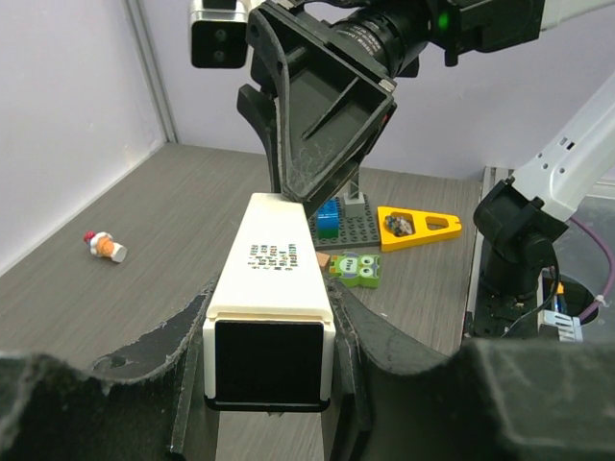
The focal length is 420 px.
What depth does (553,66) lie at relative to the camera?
65.6 cm

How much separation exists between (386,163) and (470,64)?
0.776ft

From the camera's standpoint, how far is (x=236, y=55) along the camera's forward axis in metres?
0.298

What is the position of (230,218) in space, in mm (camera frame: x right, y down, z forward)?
(-139, -21, 735)

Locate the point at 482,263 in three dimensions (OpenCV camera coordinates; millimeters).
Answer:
(245, 46, 594)

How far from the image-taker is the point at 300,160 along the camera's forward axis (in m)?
0.219

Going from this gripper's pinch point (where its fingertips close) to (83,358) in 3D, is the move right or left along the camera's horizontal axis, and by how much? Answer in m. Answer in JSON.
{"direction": "left", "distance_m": 0.280}

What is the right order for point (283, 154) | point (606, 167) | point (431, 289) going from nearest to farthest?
point (283, 154), point (606, 167), point (431, 289)

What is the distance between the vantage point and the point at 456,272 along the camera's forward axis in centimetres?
60.2

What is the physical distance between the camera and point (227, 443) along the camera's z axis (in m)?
0.429

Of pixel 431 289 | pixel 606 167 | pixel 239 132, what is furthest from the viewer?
pixel 239 132

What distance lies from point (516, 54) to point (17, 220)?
2.876 ft

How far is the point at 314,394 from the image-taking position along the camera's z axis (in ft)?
0.302

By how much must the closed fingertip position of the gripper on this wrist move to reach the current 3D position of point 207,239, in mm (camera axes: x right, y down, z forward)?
(-158, -4, 542)

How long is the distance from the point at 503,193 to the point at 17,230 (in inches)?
30.26

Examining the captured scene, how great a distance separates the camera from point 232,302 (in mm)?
95

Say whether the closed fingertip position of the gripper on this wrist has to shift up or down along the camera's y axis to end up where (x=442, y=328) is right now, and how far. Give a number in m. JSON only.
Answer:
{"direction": "down", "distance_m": 0.104}

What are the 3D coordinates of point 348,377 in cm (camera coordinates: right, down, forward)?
(0.8, 3.0, 8.3)

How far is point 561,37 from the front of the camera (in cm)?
63.0

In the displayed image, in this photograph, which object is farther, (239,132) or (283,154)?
(239,132)

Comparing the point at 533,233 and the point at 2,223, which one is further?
the point at 2,223

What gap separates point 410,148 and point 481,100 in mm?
151

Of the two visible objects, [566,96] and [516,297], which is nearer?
[516,297]

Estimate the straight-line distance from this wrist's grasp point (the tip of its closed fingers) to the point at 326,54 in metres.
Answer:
0.151

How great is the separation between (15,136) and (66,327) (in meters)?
0.351

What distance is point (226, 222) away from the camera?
72.6 centimetres

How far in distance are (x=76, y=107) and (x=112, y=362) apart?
0.853 metres
